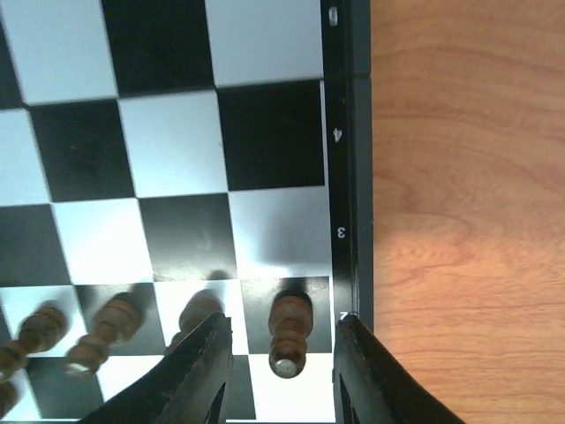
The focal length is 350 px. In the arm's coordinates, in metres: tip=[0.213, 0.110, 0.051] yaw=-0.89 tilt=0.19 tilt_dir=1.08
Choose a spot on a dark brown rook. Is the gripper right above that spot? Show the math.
Dark brown rook: pixel (291, 318)
Where the gripper would land: (292, 289)
Error right in the picture ≈ 0.001 m
Error up in the picture ≈ -0.007 m
Picture right, in the arm's axes = (cos(yaw), sin(yaw)) = (cos(-0.89), sin(-0.89)) = (0.629, -0.777)
Picture up, in the arm's axes = (-sin(yaw), cos(yaw)) = (0.777, 0.629)
Move = error right × picture right + error up × picture up = 0.001 × (0.629, -0.777) + (-0.007) × (0.777, 0.629) = (-0.005, -0.005) m
Goal = tip + move = (0.213, 0.110) + (-0.005, -0.005) = (0.208, 0.105) m
Distance to move = √((-0.005)² + (-0.005)²) = 0.007 m
Lined up (within 0.02 m)? 0.007 < 0.02, so yes
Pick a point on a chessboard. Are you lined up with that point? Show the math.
Chessboard: pixel (179, 141)
Where the gripper would land: (292, 289)
Error right in the picture ≈ -0.037 m
Error up in the picture ≈ 0.050 m
Picture right, in the arm's axes = (cos(yaw), sin(yaw)) = (cos(-0.89), sin(-0.89)) = (0.629, -0.777)
Picture up, in the arm's axes = (-sin(yaw), cos(yaw)) = (0.777, 0.629)
Move = error right × picture right + error up × picture up = -0.037 × (0.629, -0.777) + 0.050 × (0.777, 0.629) = (0.016, 0.060) m
Goal = tip + move = (0.213, 0.110) + (0.016, 0.060) = (0.229, 0.170) m
Distance to move = √(0.016² + 0.060²) = 0.062 m
Lined up (within 0.02 m)? 0.062 ≥ 0.02, so no
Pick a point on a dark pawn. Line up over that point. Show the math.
Dark pawn: pixel (116, 320)
Where the gripper would land: (292, 289)
Error right in the picture ≈ -0.061 m
Error up in the picture ≈ -0.011 m
Picture right, in the arm's axes = (cos(yaw), sin(yaw)) = (cos(-0.89), sin(-0.89)) = (0.629, -0.777)
Picture up, in the arm's axes = (-sin(yaw), cos(yaw)) = (0.777, 0.629)
Move = error right × picture right + error up × picture up = -0.061 × (0.629, -0.777) + (-0.011) × (0.777, 0.629) = (-0.047, 0.040) m
Goal = tip + move = (0.213, 0.110) + (-0.047, 0.040) = (0.166, 0.150) m
Distance to move = √((-0.047)² + 0.040²) = 0.062 m
Lined up already (within 0.02 m)? 0.062 ≥ 0.02, so no
